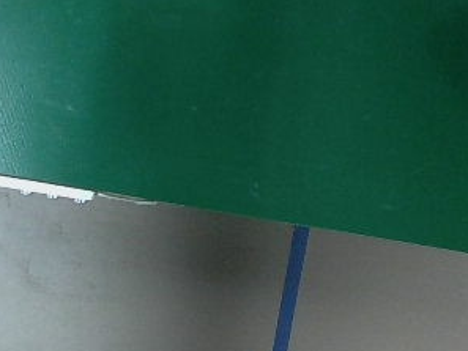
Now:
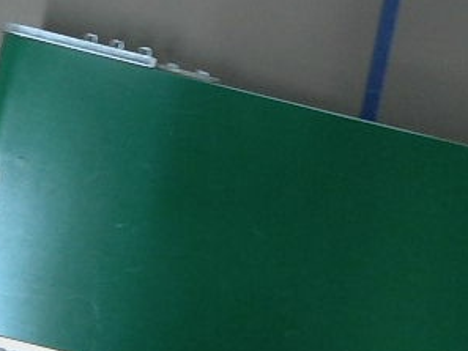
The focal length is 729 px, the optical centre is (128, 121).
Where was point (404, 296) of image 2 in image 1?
[401, 111]
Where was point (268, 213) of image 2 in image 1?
[272, 39]
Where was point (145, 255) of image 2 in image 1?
[154, 88]
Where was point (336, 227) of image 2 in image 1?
[337, 49]
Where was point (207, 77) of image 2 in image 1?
out of view
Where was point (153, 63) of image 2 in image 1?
out of view
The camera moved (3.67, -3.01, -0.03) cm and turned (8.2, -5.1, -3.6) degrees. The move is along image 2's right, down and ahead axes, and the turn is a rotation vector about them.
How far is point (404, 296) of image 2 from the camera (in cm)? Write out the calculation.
In image 1: (401, 111)
Lens distortion: small
Corrected for the turn = (401, 111) rotated by (-8.2, 5.1, 3.6) degrees = (478, 238)
Shift in x = 478 − 404 = 74 px
Pixels from centre = 478 − 128 = 350 px
Depth = (focal length × move right − pixels from centre × move ahead) / shift = (729 × 3.67 − 350 × (-0.03)) / 74 = (2675.43 − (-10.5)) / 74 = 2685.93 / 74 = 36.3 cm
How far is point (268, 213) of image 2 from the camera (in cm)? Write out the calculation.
In image 1: (272, 39)
Lens distortion: small
Corrected for the turn = (272, 39) rotated by (-8.2, 5.1, 3.6) degrees = (342, 154)
Shift in x = 342 − 268 = 74 px
Pixels from centre = 342 − 128 = 214 px
Depth = (focal length × move right − pixels from centre × move ahead) / shift = (729 × 3.67 − 214 × (-0.03)) / 74 = (2675.43 − (-6.42)) / 74 = 2681.85 / 74 = 36.2 cm
